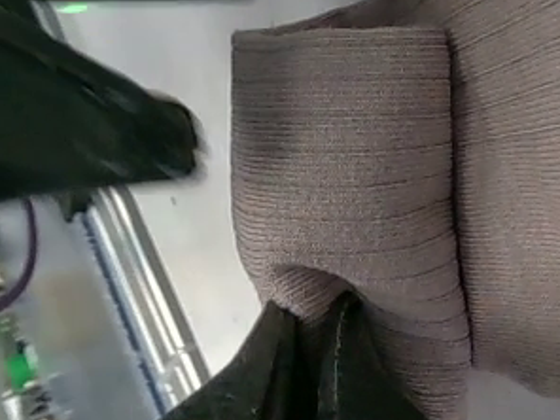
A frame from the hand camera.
Operator: Could you estimate how far the spot at column 265, row 301 is from the camera?
Robot: 14.0 cm
Operator: How far would I have to move to get from the spot at column 458, row 165 to the spot at column 265, row 301 in a straight line?
Robot: 4.4 cm
Operator: I'd like the distance from the camera to the spot at column 394, row 222.
Robot: 12.4 cm
